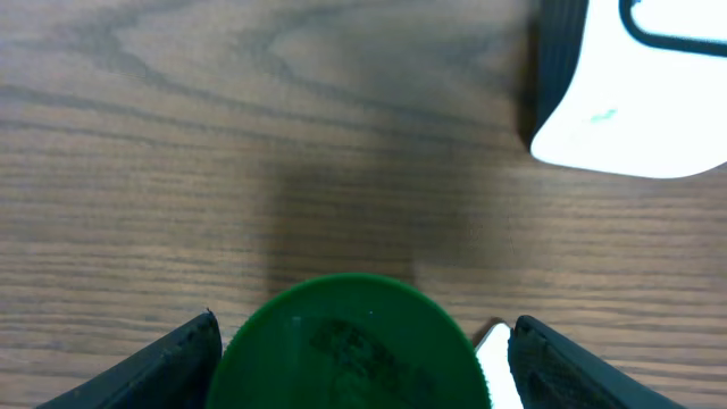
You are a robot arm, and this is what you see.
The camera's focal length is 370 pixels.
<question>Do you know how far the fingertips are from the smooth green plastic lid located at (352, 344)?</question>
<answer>approx. 1.1 cm</answer>
